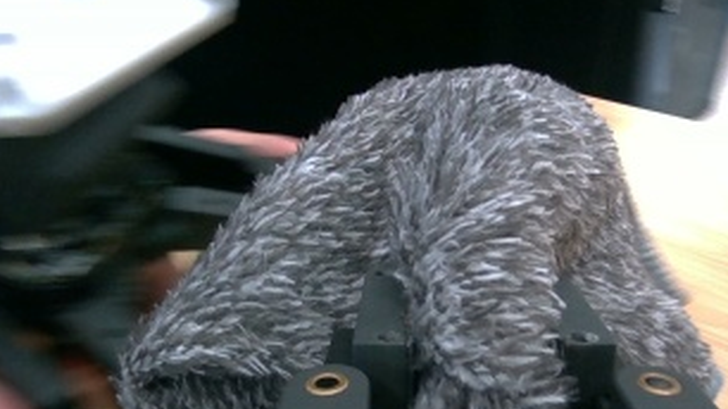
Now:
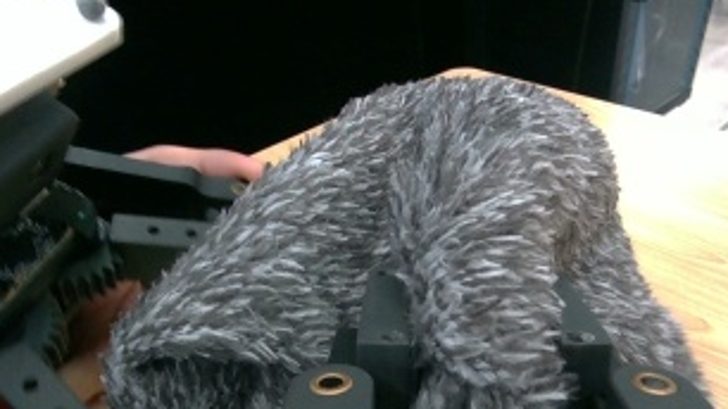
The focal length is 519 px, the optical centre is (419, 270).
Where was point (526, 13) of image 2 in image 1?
[549, 23]
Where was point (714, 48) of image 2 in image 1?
out of view
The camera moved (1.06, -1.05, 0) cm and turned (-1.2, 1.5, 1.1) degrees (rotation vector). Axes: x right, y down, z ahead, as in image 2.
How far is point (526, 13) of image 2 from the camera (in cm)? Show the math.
Match in image 1: (549, 23)
Lens distortion: small
Corrected for the turn = (549, 23) rotated by (1.2, -1.5, -1.1) degrees = (531, 9)
Parallax in x = 531 - 526 = 5 px, too small to triangulate
Depth ≈ 134.2 cm
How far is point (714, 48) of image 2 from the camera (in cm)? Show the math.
Match in image 1: out of view, so can't triangulate
Depth ≈ 233.4 cm
